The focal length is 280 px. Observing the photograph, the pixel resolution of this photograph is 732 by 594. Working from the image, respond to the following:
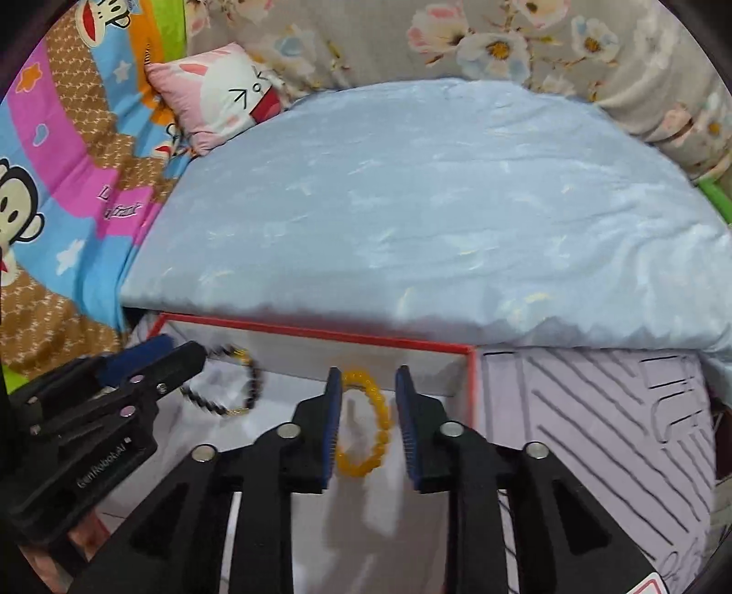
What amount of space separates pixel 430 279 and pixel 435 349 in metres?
0.076

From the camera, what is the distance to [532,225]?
223mm

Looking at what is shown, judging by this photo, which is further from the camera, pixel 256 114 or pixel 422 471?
pixel 256 114

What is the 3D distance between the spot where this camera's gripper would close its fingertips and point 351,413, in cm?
6.4

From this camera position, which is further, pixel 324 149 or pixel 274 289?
pixel 324 149

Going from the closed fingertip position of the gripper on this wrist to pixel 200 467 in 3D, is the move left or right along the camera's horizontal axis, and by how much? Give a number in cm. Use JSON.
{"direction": "left", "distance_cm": 4.6}

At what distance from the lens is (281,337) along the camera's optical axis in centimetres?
16.2

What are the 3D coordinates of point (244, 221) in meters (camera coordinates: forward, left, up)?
(0.290, 0.139, 0.098)

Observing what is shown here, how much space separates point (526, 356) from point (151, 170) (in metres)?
0.658

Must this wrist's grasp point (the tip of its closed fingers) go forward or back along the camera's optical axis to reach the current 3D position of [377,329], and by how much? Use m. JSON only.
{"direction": "forward", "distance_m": 0.061}

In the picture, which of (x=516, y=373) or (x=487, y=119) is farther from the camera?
(x=487, y=119)

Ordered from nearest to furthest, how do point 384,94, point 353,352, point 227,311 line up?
point 353,352 < point 227,311 < point 384,94

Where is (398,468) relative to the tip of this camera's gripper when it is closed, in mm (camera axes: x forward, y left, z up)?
(25, -18, -63)

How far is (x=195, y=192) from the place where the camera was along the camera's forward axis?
391 millimetres

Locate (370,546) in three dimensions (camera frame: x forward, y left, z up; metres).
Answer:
(0.124, -0.002, -0.142)

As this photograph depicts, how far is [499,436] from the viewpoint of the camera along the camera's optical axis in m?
0.156

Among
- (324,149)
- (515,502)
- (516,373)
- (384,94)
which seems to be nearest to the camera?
(515,502)

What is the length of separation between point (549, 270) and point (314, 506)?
0.235 meters

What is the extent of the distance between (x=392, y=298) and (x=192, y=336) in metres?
0.160

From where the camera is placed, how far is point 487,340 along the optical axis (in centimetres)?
18.6

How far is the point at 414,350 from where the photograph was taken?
14.2cm

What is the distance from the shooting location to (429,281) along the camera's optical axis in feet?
0.656

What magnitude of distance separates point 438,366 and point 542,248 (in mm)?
146

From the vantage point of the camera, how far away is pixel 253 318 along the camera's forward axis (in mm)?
211

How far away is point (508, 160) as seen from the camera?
31.4 centimetres

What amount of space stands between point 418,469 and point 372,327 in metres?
0.128

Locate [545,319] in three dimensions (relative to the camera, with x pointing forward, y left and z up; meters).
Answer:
(0.167, -0.122, -0.008)
